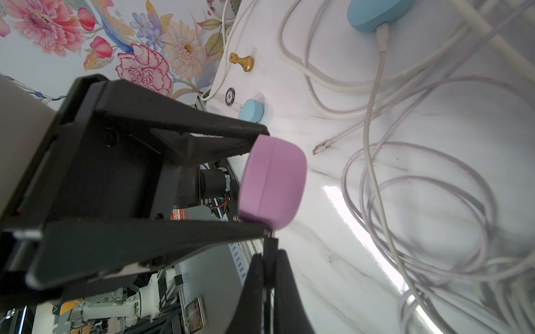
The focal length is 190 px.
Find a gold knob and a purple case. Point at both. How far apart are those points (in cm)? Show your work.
Gold knob: pixel (242, 62), depth ≈ 37.8 cm
Purple case: pixel (273, 182), depth ≈ 7.8 cm
Difference across the image ≈ 19.9 cm
Depth difference = 37.8 - 7.8 = 30.0 cm
Straight-line distance = sqrt(difference across the image^2 + depth difference^2) = sqrt(19.9^2 + 30.0^2) = 36.0 cm
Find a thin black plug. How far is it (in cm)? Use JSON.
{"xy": [270, 245], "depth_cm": 8.5}
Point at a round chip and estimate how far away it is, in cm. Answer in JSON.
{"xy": [230, 96], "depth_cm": 45.0}
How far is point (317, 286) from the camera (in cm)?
25.6
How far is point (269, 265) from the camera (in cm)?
8.3
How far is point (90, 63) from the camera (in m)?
0.450
